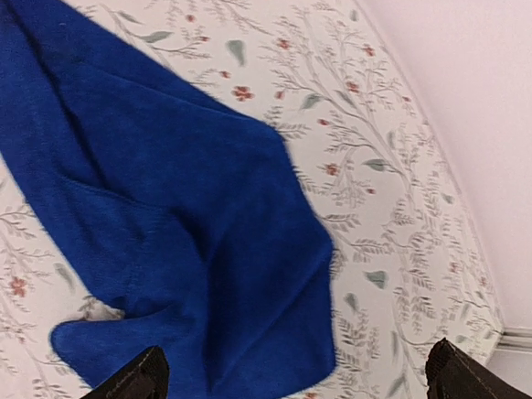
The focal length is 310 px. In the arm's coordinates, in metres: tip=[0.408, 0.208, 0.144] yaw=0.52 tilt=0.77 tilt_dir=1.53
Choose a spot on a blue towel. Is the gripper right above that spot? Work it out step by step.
Blue towel: pixel (167, 194)
Going straight down, the gripper lands at: (212, 311)
Error right in the image ≈ -0.033 m
Error up in the image ≈ 0.085 m
Image right, in the arm's axes = (cos(yaw), sin(yaw)) = (cos(0.52), sin(0.52)) = (0.868, 0.497)
Image up, in the arm's axes = (-sin(yaw), cos(yaw)) = (-0.497, 0.868)
Move = error right × image right + error up × image up = -0.033 × (0.868, 0.497) + 0.085 × (-0.497, 0.868) = (-0.071, 0.057) m
New position = tip + move = (0.408, 0.208) + (-0.071, 0.057) = (0.337, 0.265) m
Length of the move = √((-0.071)² + 0.057²) = 0.091 m
Lined up (within 0.02 m)? 0.091 ≥ 0.02, so no
